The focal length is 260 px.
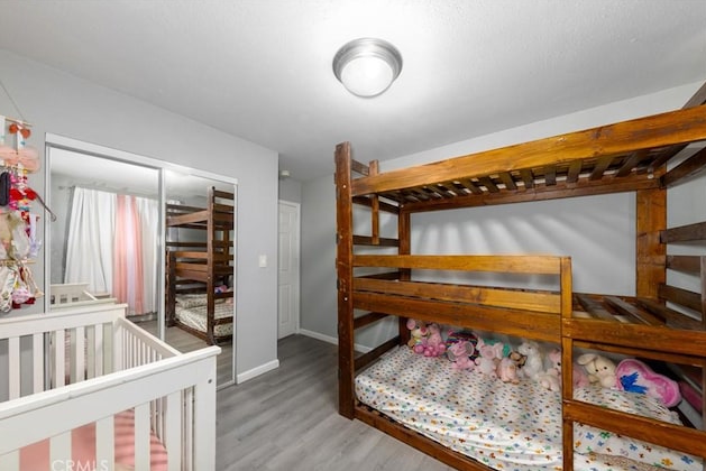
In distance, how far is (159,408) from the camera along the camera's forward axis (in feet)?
3.85

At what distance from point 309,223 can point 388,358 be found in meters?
2.24

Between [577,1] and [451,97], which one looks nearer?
[577,1]

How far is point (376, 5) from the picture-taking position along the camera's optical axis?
1141mm

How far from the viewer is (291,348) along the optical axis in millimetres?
3419

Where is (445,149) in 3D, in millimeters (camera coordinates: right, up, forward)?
(950, 888, 2727)

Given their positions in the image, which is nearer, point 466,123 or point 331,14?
point 331,14

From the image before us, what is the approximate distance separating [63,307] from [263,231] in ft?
5.01

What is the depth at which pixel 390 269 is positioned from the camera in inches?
120

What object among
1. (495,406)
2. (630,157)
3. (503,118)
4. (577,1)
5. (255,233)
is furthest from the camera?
(255,233)

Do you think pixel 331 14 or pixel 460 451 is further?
pixel 460 451

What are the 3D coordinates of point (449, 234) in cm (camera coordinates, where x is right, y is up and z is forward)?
(99, 0, 270)

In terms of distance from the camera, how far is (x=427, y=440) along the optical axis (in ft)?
5.56

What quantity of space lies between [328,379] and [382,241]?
1472 millimetres

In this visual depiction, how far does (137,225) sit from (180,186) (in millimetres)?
440

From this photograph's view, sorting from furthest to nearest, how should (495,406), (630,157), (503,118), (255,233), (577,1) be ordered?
(255,233) > (503,118) > (495,406) > (630,157) > (577,1)

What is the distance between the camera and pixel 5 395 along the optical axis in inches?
54.9

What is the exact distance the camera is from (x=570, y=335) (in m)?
1.27

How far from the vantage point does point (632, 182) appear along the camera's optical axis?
1836 mm

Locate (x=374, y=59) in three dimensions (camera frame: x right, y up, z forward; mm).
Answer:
(107, 896, 1342)

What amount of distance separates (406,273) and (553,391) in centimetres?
149

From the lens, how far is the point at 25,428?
674 mm

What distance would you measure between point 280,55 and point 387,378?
2.32 metres
